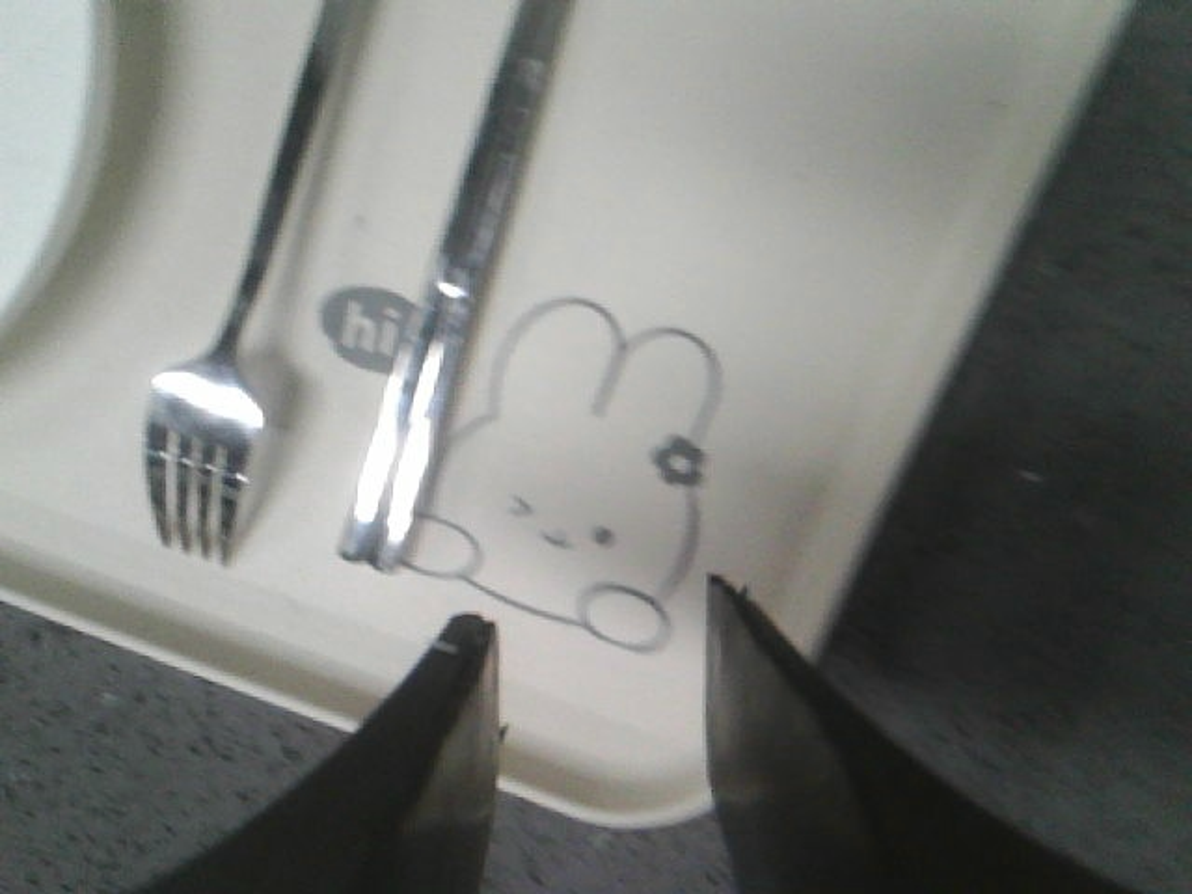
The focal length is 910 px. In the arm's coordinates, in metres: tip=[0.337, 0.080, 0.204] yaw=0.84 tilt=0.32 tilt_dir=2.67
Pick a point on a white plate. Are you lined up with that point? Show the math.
White plate: at (56, 66)
Spot straight below the gripper: (644, 551)
Offset right in the picture ≈ -0.122 m
Offset up in the picture ≈ 0.108 m
Picture right, in the arm's axes = (cos(yaw), sin(yaw)) = (cos(0.84), sin(0.84)) = (0.667, 0.745)
Picture up, in the arm's axes = (-sin(yaw), cos(yaw)) = (-0.745, 0.667)
Move = offset right × picture right + offset up × picture up = -0.122 × (0.667, 0.745) + 0.108 × (-0.745, 0.667) = (-0.162, -0.019) m
New position = tip + move = (0.337, 0.080) + (-0.162, -0.019) = (0.175, 0.061) m
Distance to move = √((-0.162)² + (-0.019)²) = 0.163 m
Lined up (within 0.02 m)? 0.163 ≥ 0.02, so no
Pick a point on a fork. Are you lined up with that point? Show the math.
Fork: at (205, 423)
Spot straight below the gripper: (644, 551)
Offset right in the picture ≈ -0.091 m
Offset up in the picture ≈ 0.031 m
Picture right, in the arm's axes = (cos(yaw), sin(yaw)) = (cos(0.84), sin(0.84)) = (0.667, 0.745)
Picture up, in the arm's axes = (-sin(yaw), cos(yaw)) = (-0.745, 0.667)
Move = offset right × picture right + offset up × picture up = -0.091 × (0.667, 0.745) + 0.031 × (-0.745, 0.667) = (-0.084, -0.047) m
New position = tip + move = (0.337, 0.080) + (-0.084, -0.047) = (0.253, 0.033) m
Distance to move = √((-0.084)² + (-0.047)²) = 0.096 m
Lined up (within 0.02 m)? 0.096 ≥ 0.02, so no
